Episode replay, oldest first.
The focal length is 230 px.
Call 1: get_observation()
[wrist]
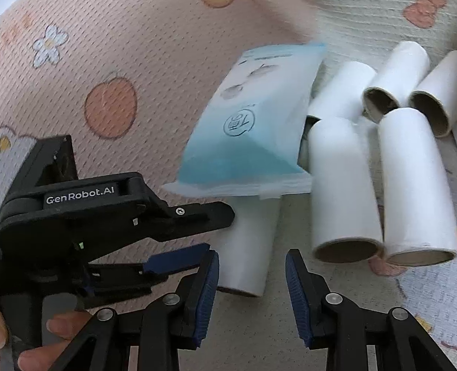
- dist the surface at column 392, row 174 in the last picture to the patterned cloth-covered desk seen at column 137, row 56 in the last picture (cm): 26.3
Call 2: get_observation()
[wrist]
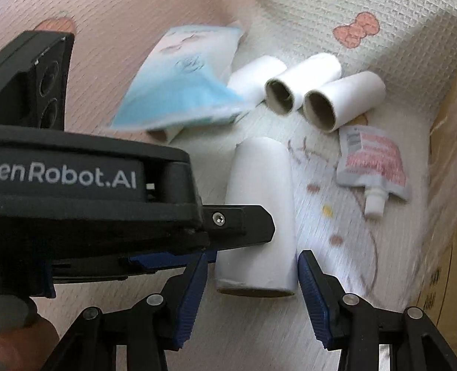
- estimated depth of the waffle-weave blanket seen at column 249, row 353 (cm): 11.2
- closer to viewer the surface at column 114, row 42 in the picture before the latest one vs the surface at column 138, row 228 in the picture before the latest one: surface at column 138, row 228 in the picture before the latest one
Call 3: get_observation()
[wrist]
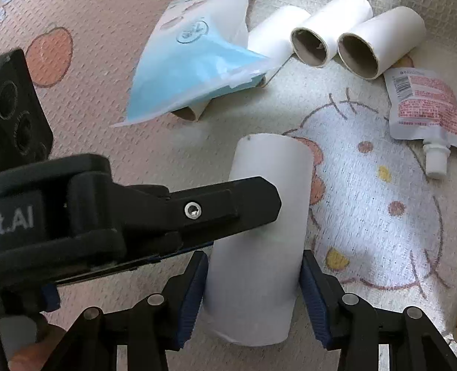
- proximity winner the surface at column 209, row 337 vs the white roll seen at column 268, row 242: white roll seen at column 268, row 242
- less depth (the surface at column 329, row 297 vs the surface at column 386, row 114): surface at column 329, row 297
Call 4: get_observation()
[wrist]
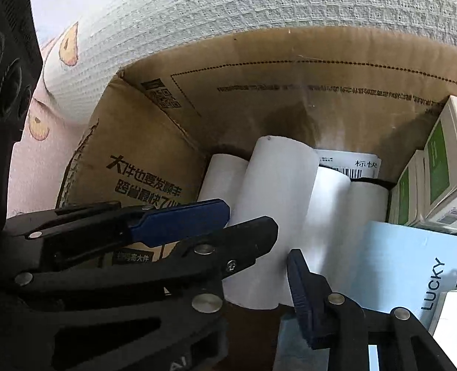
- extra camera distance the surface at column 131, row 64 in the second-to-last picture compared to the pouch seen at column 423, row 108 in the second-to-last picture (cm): 10.4
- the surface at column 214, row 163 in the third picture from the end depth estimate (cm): 20.2
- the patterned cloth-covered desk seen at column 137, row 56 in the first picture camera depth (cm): 21.4
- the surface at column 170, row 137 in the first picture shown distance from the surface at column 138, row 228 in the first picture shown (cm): 14.7
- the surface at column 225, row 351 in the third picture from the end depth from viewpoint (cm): 11.5
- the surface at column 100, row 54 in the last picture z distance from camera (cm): 16.6
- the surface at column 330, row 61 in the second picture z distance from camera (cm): 22.1
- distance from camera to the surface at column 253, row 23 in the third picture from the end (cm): 25.2
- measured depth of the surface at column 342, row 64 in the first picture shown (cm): 19.1
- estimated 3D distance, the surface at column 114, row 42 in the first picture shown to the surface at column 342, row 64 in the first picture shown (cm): 25.2
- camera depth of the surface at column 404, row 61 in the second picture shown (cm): 17.5
